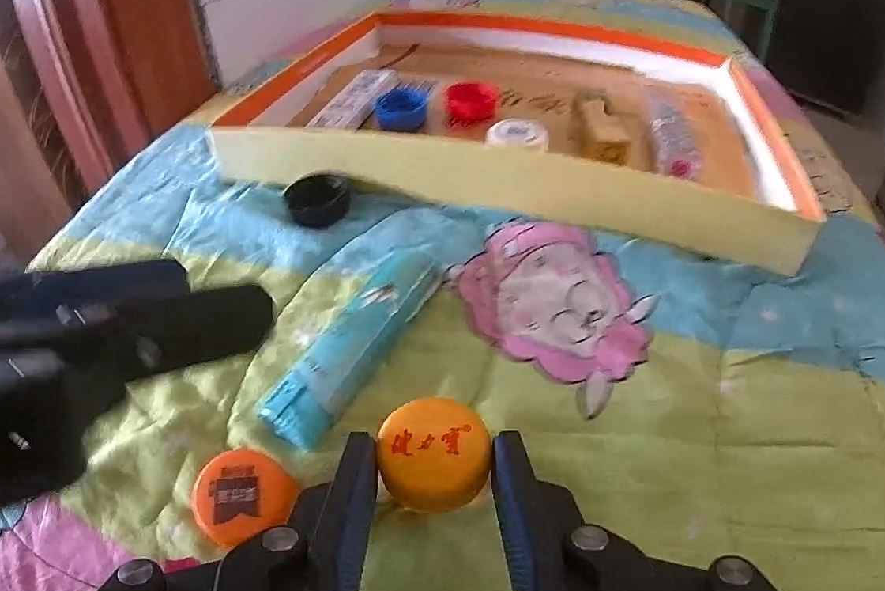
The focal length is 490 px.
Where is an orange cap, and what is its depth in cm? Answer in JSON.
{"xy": [434, 444], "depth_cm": 11.6}
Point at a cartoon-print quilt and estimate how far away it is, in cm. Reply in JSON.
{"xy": [716, 408], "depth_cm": 13.9}
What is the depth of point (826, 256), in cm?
18.4
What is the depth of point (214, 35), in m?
0.329
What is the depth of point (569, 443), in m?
0.135
